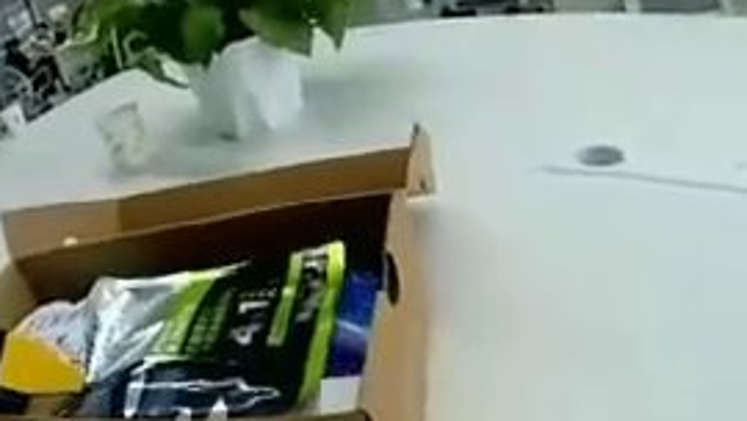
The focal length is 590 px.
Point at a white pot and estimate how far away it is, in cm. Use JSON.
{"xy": [250, 92], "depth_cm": 71.3}
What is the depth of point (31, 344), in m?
0.24
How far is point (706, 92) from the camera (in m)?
0.53
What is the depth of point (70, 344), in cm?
30.6
